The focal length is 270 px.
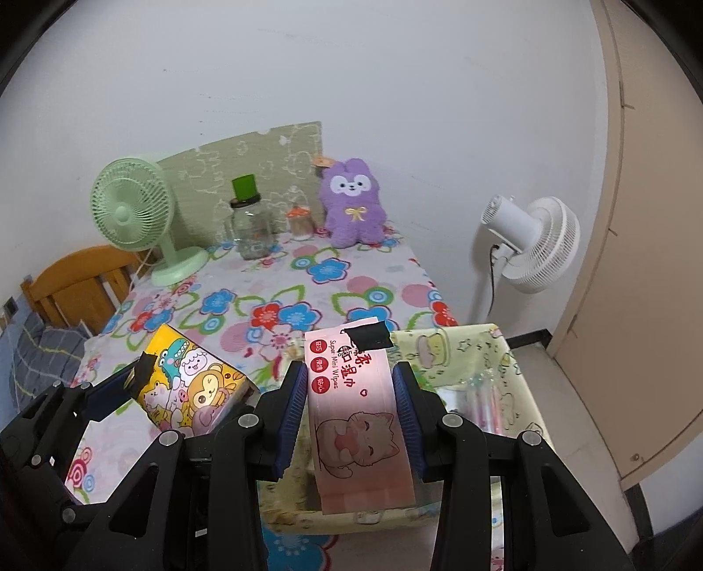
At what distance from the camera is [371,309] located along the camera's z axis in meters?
0.41

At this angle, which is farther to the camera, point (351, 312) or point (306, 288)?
point (306, 288)

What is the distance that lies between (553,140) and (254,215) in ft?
3.05

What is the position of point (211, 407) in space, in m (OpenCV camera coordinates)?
(-0.061, 0.047, 0.101)

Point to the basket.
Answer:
(505, 352)

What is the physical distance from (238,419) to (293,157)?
0.65 m

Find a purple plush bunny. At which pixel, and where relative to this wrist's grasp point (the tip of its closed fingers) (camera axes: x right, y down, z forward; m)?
(352, 207), offset (0.005, -0.237, 0.426)

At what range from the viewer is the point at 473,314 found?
97.0 centimetres

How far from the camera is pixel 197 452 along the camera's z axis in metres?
0.06

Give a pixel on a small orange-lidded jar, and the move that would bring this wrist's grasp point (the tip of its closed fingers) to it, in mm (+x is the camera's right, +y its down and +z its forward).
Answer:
[299,222], offset (-117, -220, 478)

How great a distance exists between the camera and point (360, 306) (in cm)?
41.7

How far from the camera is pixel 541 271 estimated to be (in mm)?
524

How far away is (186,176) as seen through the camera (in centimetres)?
56.1

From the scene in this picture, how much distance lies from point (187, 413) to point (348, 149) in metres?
0.65

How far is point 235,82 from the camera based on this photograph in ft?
1.45

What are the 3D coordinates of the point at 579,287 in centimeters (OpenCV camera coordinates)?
(100.7, -6.1, 86.3)

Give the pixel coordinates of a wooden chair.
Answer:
(75, 286)

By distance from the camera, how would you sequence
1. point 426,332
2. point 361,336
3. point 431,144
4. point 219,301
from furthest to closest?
point 431,144
point 219,301
point 426,332
point 361,336

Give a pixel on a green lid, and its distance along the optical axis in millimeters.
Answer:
(244,187), 494 millimeters

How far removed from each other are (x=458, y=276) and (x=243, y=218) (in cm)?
68.5

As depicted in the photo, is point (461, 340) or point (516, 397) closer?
point (516, 397)

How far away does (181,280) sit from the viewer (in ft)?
1.80

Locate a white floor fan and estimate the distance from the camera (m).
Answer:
(532, 242), 0.568 m
